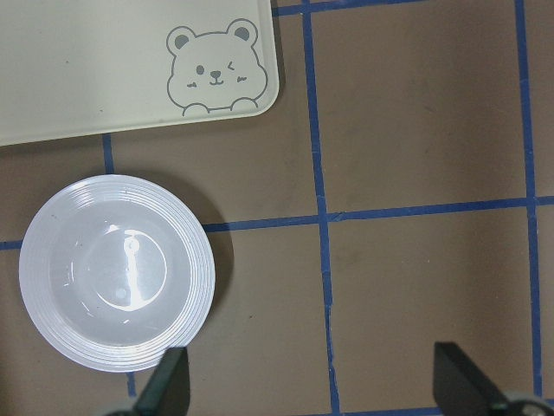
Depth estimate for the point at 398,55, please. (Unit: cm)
Estimated at 45.5 cm.
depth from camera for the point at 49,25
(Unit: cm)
46.6 cm or so.
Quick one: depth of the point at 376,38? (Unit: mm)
Roughly 455 mm.
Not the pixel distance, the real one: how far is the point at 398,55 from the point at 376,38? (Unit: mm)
About 32 mm.
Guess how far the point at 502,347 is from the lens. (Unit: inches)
It's roughly 18.7 in from the lens.
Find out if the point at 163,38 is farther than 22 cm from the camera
yes
